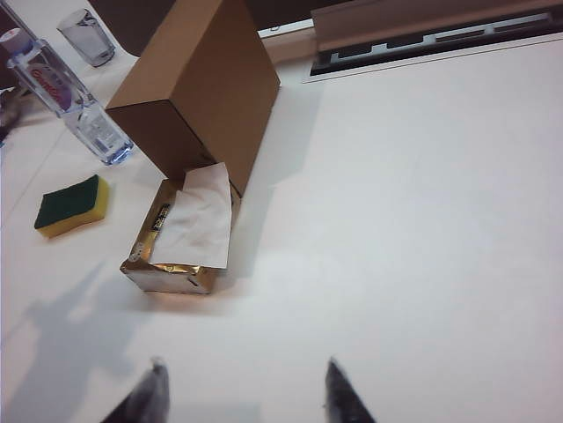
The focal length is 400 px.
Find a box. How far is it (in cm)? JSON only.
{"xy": [194, 100], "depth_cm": 44.9}
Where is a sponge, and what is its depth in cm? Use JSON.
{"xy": [79, 204], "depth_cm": 61.0}
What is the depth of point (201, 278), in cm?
44.4
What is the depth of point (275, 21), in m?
0.740
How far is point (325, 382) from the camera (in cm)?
37.2
